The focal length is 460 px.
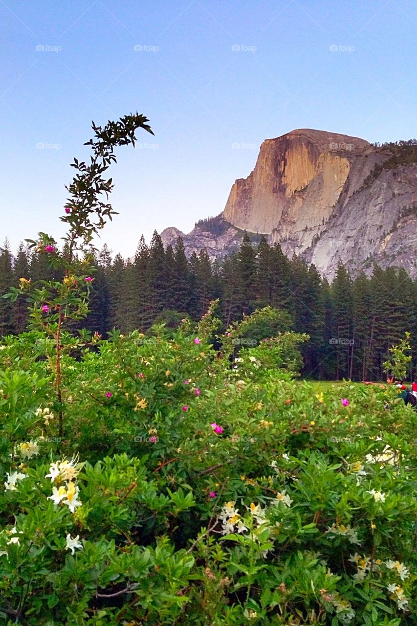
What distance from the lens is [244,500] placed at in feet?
6.73

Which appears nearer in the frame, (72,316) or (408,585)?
(408,585)

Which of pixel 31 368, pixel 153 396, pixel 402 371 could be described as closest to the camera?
pixel 153 396

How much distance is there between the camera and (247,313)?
4406 cm

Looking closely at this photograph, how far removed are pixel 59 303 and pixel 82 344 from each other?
39 cm

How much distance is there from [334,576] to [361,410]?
5.83 feet

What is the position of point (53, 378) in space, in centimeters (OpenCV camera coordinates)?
(-87, 37, 259)

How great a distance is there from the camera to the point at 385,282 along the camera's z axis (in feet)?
158

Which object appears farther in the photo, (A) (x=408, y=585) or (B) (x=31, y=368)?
(B) (x=31, y=368)

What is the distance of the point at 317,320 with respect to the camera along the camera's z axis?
155ft

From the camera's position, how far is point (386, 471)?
214 centimetres

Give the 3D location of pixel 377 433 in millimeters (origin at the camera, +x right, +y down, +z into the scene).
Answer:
(1045, 744, 2832)

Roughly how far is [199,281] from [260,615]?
44677mm

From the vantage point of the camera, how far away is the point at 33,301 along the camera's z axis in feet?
8.29

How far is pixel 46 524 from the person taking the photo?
4.51 feet

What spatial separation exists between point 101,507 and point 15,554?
29cm

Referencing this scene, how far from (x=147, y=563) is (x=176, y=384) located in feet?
3.58

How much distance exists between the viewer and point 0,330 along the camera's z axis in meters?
39.2

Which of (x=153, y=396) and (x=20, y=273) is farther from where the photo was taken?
(x=20, y=273)

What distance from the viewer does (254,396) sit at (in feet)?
9.59

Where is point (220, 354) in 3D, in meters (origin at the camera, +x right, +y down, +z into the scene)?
(0.14, 0.48, 5.29)

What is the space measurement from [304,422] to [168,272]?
140 feet

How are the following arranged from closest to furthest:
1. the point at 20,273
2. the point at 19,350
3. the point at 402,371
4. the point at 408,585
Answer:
1. the point at 408,585
2. the point at 19,350
3. the point at 402,371
4. the point at 20,273
